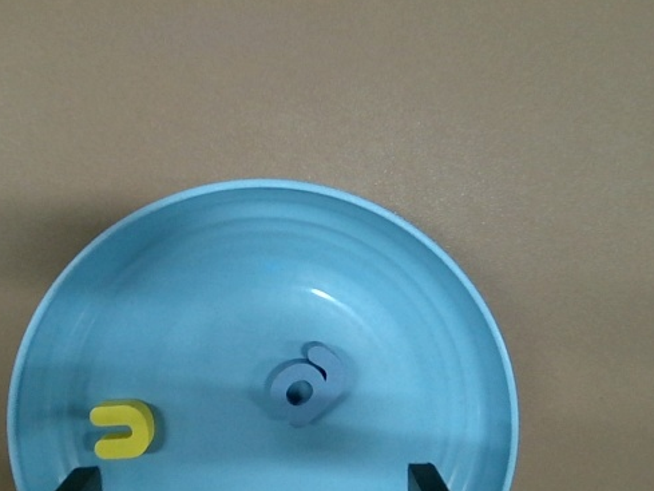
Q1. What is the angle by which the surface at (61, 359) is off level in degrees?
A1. Around 37°.

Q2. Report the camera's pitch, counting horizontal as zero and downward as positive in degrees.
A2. Around 85°.

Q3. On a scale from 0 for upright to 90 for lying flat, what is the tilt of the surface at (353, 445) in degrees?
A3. Around 87°.

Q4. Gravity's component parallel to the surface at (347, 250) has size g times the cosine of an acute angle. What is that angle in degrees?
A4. Around 71°.

